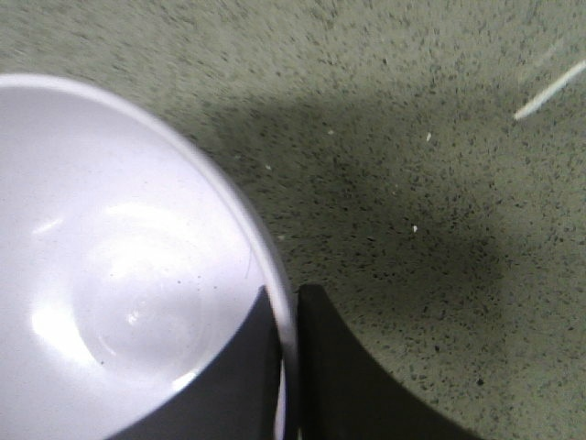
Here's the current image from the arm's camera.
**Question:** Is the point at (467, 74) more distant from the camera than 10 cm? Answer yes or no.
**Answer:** yes

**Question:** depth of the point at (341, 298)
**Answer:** It's roughly 24.5 cm from the lens.

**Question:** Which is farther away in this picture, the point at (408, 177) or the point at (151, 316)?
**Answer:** That would be the point at (408, 177).

